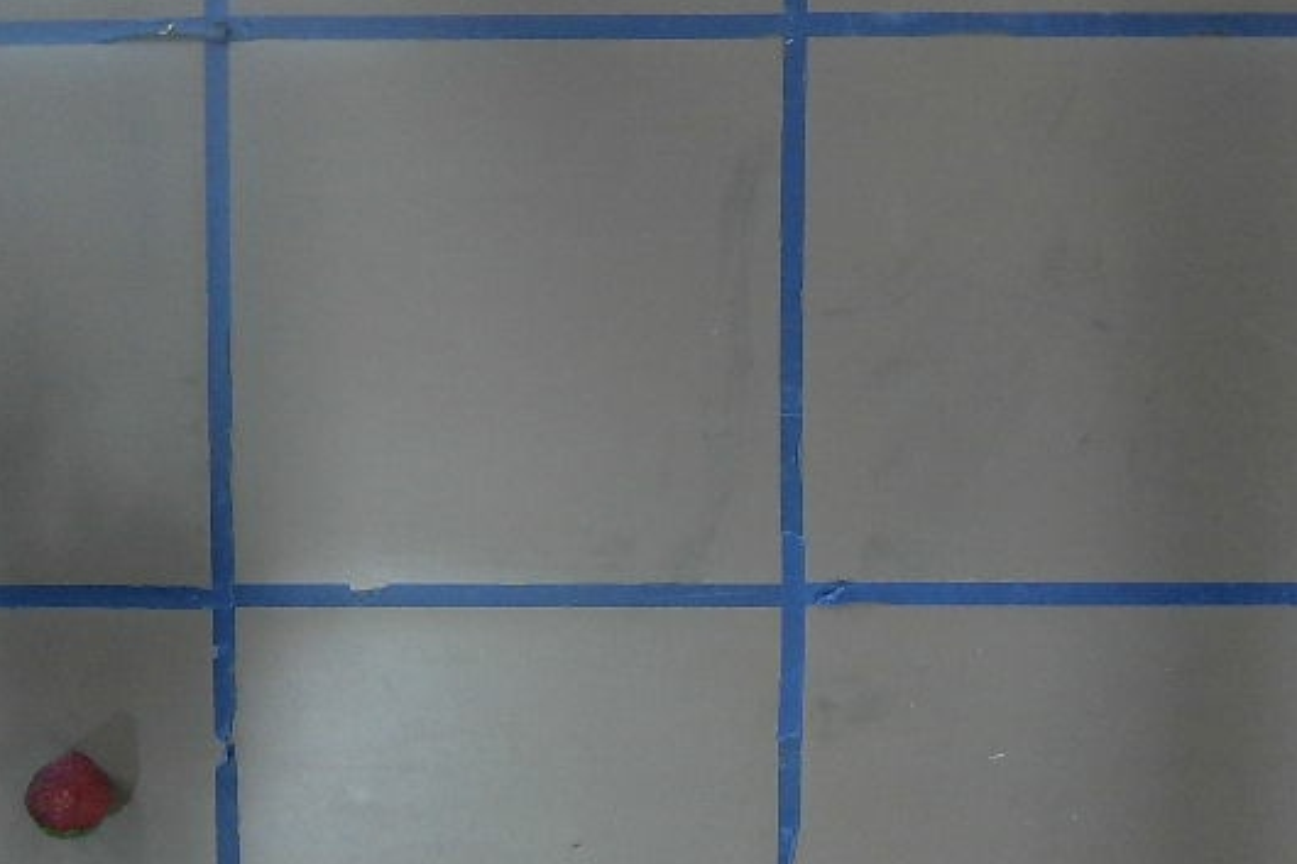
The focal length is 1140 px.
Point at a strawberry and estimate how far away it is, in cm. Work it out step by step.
Location: (72, 791)
Opposite edges: (41, 768), (96, 823)
Size in the image = sqrt((96 - 41)^2 + (823 - 768)^2) = 78 px
Actual size: about 3.2 cm
Distance from the camera = focal length * actual size / size in the image = 1140 * 3.2 / 78 = 46.8 cm
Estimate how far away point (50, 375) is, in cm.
48.2
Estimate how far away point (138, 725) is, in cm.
49.0
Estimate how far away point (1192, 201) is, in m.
0.475
